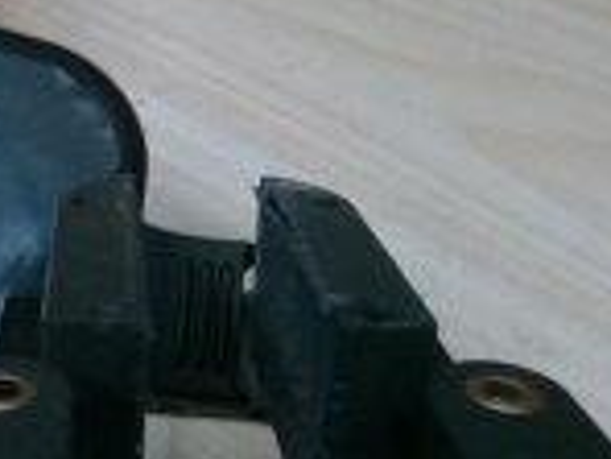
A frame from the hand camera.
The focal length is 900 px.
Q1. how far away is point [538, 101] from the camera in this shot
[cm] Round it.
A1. 24

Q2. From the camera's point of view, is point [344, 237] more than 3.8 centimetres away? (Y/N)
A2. Y

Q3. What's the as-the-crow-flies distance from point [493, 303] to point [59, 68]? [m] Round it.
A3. 0.13

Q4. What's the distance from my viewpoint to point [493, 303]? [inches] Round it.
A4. 9

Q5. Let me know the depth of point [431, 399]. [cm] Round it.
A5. 8

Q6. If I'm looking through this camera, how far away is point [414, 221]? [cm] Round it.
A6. 22

